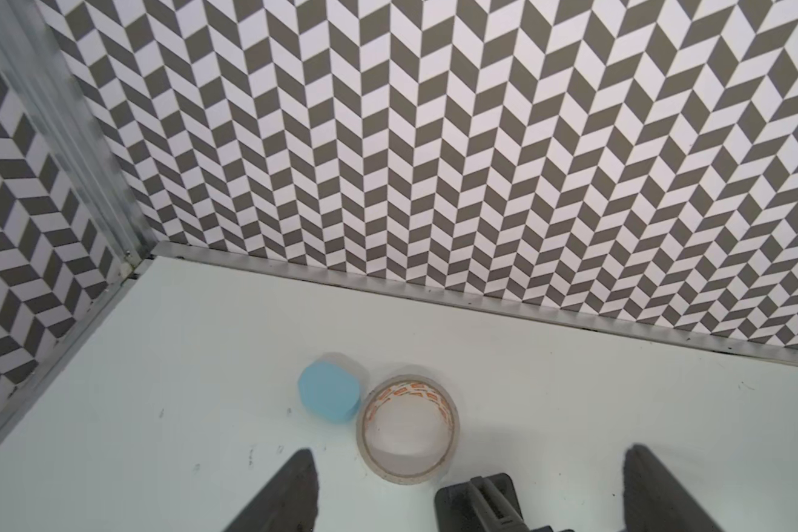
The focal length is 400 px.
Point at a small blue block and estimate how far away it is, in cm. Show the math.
Position in the image: (330, 390)
Edges: (299, 376), (359, 406)
Size in pixels = √((359 - 299)² + (406 - 376)²) = 67 px
Physical size ≈ 6.2 cm
Distance = focal length × physical size / size in pixels = 400 × 6.2 / 67 = 37.0 cm
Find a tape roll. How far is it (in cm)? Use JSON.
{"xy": [407, 420], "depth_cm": 38.7}
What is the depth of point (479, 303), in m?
0.514
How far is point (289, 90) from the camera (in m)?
0.370
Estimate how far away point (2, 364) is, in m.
0.386
